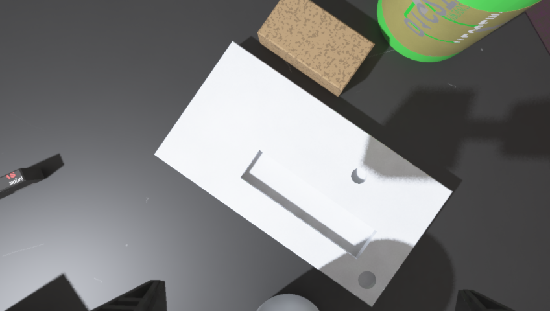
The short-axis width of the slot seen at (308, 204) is 2.0 cm.
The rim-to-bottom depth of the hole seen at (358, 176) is 0.6 cm.
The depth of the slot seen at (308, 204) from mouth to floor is 0.7 cm.
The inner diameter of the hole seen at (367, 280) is 1.1 cm.
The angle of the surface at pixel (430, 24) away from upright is 0 degrees.
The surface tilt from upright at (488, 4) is 0 degrees.
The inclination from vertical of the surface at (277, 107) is 90 degrees.
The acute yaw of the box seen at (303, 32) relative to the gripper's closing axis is 33 degrees.
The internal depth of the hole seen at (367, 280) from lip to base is 0.6 cm.
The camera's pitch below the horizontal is 88 degrees.
